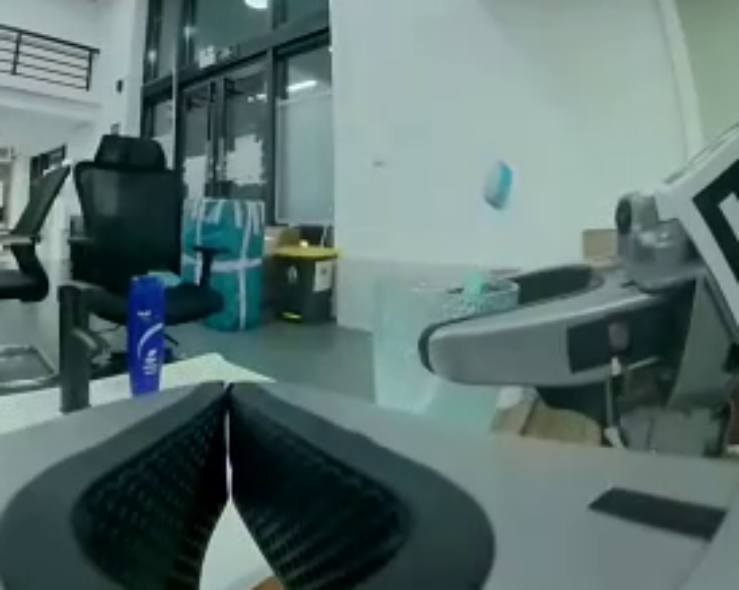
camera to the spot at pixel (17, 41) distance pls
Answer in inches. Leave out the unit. 132.5
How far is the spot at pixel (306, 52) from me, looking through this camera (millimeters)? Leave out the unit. 3392
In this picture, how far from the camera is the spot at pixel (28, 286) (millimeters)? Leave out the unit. 1226
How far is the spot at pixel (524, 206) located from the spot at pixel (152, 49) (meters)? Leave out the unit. 5.065
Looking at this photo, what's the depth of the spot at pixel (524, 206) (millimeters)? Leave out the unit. 2543
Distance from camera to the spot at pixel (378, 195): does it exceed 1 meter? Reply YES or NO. YES
